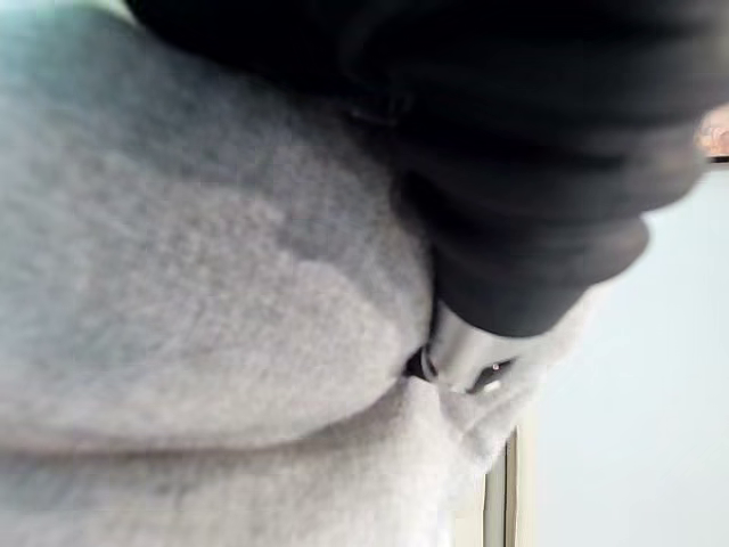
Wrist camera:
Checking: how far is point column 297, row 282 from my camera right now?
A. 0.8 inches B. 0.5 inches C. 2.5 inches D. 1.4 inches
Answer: C
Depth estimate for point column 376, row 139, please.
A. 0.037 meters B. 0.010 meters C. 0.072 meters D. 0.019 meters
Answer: C
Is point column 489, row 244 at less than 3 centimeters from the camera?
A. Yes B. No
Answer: B
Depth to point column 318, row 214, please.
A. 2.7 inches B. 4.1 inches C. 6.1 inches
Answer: A
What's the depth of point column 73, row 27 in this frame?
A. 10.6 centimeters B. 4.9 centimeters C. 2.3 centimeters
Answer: B
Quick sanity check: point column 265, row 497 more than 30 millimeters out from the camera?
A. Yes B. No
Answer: A
